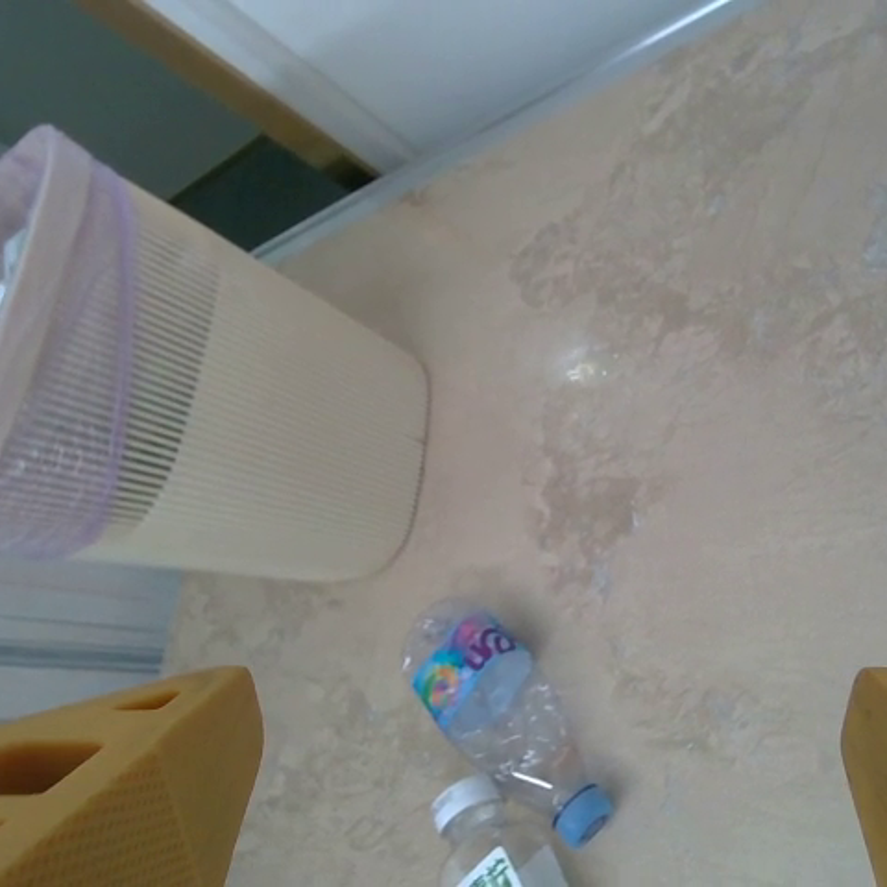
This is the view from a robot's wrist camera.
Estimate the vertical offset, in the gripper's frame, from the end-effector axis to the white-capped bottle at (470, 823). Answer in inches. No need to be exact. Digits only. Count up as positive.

-12

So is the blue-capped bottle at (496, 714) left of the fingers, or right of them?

left

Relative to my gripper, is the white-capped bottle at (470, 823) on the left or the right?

left

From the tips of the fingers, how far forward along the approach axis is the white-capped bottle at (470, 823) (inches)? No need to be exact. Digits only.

8

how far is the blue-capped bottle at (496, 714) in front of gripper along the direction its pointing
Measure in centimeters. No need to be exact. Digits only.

24

